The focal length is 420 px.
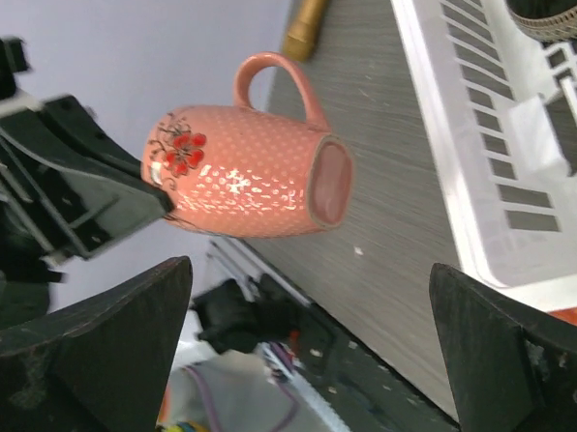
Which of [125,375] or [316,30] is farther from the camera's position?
[316,30]

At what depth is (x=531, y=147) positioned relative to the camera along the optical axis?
12.07 inches

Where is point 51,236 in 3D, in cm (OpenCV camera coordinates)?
(-15.1, 1.3, 27.7)

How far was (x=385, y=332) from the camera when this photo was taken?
491 millimetres

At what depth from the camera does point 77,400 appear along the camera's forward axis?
0.083m

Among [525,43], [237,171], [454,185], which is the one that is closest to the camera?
[237,171]

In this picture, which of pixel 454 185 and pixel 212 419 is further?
pixel 212 419

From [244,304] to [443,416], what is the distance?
0.916 feet

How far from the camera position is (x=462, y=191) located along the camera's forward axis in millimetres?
261

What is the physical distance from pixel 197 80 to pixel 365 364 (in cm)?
55.0

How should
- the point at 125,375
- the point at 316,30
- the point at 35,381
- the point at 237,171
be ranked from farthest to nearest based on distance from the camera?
the point at 316,30 → the point at 237,171 → the point at 125,375 → the point at 35,381

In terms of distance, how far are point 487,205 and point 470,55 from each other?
0.142m

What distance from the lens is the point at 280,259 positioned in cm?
68.7

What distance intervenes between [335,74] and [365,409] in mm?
454

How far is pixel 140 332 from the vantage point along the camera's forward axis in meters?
0.112

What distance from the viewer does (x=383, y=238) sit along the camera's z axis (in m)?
0.504

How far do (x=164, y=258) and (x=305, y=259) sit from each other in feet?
1.132

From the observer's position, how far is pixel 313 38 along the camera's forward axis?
0.632 m

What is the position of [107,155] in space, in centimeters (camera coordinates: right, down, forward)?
(-11.2, -3.8, 26.9)

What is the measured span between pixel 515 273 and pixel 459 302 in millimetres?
146

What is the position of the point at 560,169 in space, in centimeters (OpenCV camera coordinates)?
(20.6, -3.5, 30.3)

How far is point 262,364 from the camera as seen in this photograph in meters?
0.697

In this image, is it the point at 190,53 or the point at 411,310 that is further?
the point at 190,53
